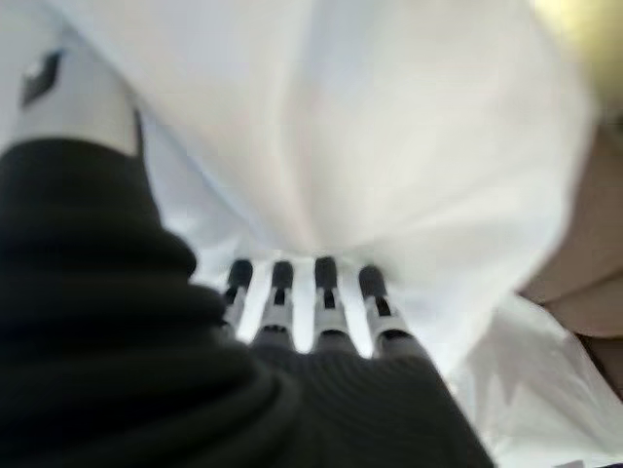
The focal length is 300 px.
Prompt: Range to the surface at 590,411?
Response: approximately 39.5 centimetres

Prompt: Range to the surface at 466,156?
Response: approximately 12.9 centimetres

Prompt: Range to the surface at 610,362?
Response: approximately 45.0 centimetres

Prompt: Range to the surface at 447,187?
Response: approximately 13.1 centimetres

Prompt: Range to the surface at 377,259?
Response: approximately 13.5 centimetres

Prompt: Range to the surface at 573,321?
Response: approximately 42.9 centimetres

